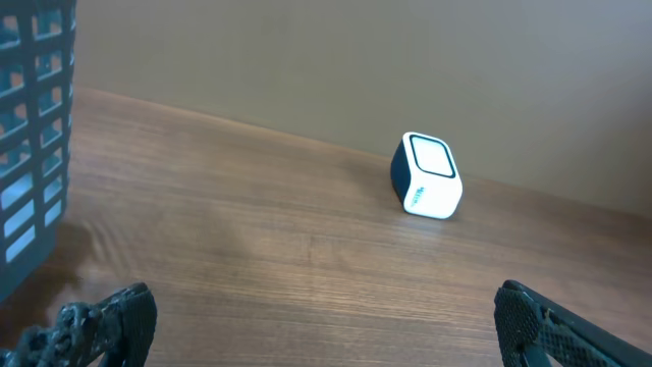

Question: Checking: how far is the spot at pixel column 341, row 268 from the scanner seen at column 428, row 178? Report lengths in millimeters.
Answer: 210 mm

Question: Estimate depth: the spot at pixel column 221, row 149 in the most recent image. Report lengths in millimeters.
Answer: 503 mm

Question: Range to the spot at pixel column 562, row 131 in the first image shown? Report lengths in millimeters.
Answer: 681 mm

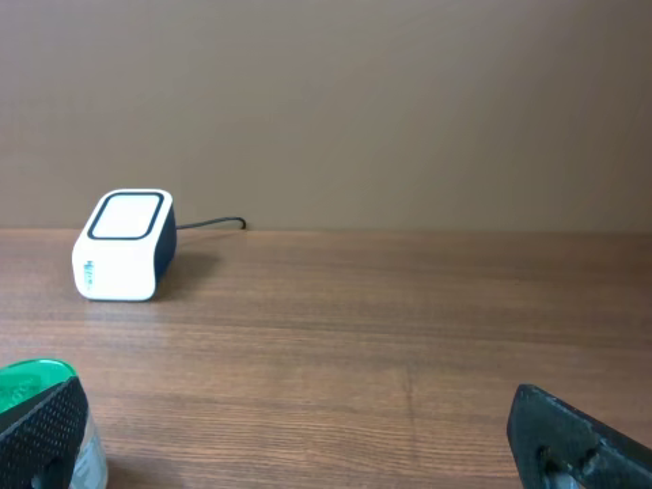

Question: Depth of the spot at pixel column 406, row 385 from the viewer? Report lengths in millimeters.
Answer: 364 mm

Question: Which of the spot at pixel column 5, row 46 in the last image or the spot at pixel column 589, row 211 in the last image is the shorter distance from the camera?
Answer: The spot at pixel column 5, row 46 in the last image

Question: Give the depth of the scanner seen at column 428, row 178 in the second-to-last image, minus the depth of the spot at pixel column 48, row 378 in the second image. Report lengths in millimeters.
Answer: 246 mm

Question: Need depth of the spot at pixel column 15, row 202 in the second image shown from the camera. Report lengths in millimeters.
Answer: 630 mm

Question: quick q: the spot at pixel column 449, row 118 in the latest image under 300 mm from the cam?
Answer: No

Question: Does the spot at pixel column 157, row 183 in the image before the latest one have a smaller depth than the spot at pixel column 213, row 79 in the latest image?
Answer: Yes

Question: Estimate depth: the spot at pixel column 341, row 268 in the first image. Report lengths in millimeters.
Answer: 362 mm

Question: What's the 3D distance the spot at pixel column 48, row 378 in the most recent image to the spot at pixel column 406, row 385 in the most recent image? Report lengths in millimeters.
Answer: 259 mm

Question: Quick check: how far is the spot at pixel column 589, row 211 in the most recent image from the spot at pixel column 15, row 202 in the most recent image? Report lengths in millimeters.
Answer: 828 mm

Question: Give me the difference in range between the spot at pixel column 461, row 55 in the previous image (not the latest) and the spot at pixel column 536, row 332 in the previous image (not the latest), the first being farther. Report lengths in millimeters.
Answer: 503 mm

